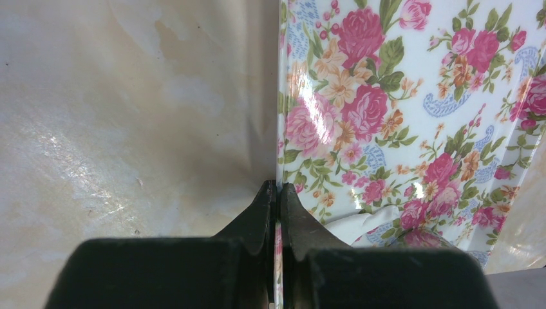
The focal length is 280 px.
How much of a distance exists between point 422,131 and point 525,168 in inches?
4.11

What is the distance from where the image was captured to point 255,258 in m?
0.043

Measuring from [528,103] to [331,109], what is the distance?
0.156 meters

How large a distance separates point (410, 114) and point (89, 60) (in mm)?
157

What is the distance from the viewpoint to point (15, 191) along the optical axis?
0.105 metres

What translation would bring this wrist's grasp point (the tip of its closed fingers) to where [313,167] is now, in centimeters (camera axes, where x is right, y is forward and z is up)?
(2.0, 0.1, 1.3)

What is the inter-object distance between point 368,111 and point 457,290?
0.128m

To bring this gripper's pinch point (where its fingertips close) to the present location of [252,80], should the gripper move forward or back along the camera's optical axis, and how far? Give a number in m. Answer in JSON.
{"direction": "back", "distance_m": 0.029}

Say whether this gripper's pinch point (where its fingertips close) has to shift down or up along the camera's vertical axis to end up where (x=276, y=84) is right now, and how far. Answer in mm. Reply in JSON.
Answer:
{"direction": "up", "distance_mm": 51}

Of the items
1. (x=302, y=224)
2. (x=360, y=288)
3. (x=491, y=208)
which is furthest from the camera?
(x=491, y=208)

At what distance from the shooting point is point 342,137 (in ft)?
0.489

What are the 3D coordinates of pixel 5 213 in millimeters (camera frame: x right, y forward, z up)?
(-105, 106, -23)

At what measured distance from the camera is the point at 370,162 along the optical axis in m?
0.163

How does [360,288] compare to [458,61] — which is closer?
[360,288]

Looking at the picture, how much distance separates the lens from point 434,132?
0.172m

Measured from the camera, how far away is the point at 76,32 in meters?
0.093

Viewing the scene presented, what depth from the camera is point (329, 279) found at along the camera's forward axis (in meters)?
0.031

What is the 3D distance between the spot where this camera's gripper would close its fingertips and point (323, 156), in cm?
3.1

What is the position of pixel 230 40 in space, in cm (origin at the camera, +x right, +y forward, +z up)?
(-1.9, 11.1, 4.6)

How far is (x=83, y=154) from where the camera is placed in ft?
0.355

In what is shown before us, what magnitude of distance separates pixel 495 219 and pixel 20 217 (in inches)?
11.96

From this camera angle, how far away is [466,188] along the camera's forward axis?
0.208 m

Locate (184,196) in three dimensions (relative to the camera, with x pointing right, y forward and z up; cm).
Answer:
(-4.4, 13.2, -2.0)

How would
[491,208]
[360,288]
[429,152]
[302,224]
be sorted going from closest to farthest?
[360,288]
[302,224]
[429,152]
[491,208]

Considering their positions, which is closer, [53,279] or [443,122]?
[53,279]

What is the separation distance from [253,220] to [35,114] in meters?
0.086

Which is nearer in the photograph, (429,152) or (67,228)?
(67,228)
